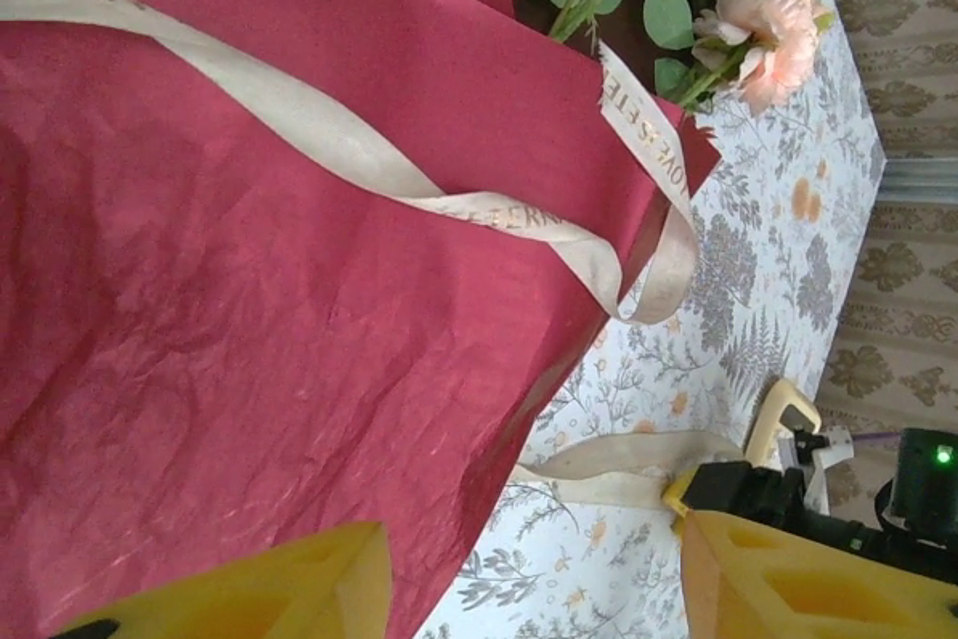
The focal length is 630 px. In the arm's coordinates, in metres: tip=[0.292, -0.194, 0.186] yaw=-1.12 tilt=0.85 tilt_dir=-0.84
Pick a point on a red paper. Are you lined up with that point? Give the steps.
Red paper: at (259, 352)
Where the gripper would land if lowered vertically: (164, 354)
Offset right in the image ≈ 0.030 m
Offset up in the image ≈ -0.005 m
Image right, in the arm's axes = (cos(yaw), sin(yaw)) = (cos(-1.12), sin(-1.12)) = (0.436, -0.900)
Image up, in the arm's axes = (-sin(yaw), cos(yaw)) = (0.900, 0.436)
Move = offset right × image right + offset up × image up = 0.030 × (0.436, -0.900) + (-0.005) × (0.900, 0.436) = (0.009, -0.029) m
New position = tip + move = (0.292, -0.194) + (0.009, -0.029) = (0.301, -0.223) m
Length of the move = √(0.009² + (-0.029)²) = 0.030 m
Lined up (within 0.02 m)? 0.030 ≥ 0.02, so no
